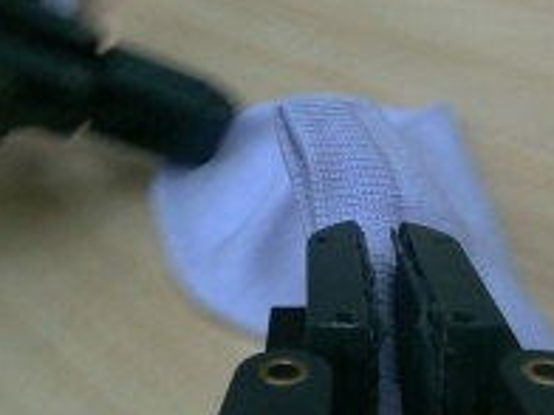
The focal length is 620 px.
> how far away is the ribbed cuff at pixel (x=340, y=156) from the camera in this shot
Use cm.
13.8 cm.
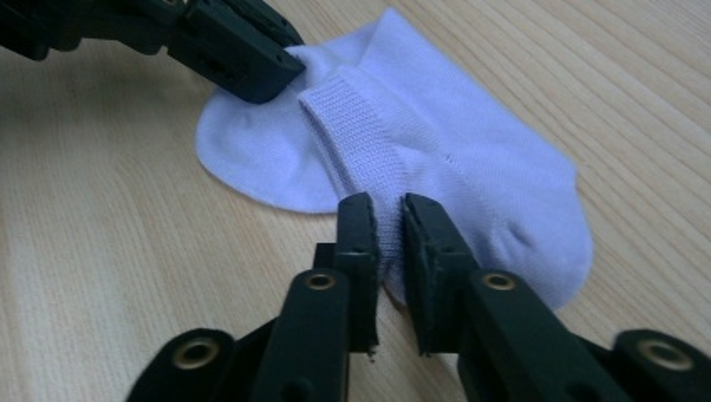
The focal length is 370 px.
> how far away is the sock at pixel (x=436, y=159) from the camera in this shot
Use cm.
9.8 cm.
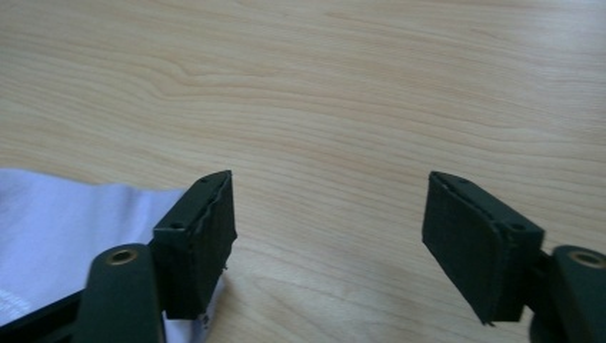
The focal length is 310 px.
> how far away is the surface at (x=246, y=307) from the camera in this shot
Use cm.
13.0 cm.
